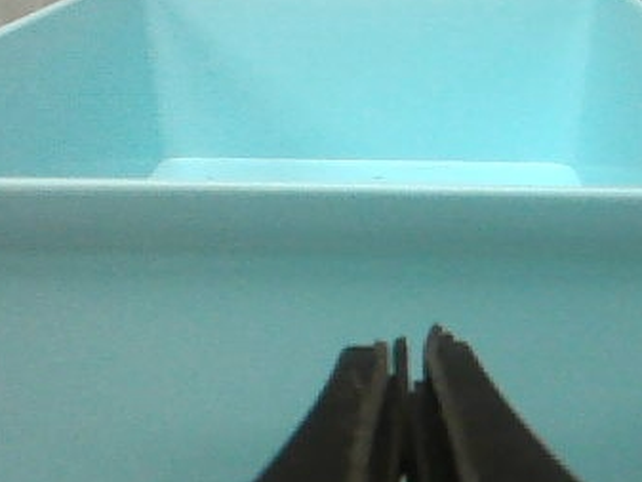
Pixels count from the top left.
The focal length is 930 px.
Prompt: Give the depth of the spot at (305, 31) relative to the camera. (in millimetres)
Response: 474 millimeters.

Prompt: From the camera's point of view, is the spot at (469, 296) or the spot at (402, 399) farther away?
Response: I think the spot at (469, 296).

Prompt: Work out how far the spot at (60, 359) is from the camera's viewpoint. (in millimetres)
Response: Looks like 202 millimeters.

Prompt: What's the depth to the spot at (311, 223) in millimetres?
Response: About 181 millimeters from the camera.

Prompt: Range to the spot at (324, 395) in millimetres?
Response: About 105 millimeters.

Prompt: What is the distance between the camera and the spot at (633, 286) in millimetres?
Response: 181 millimeters or so.

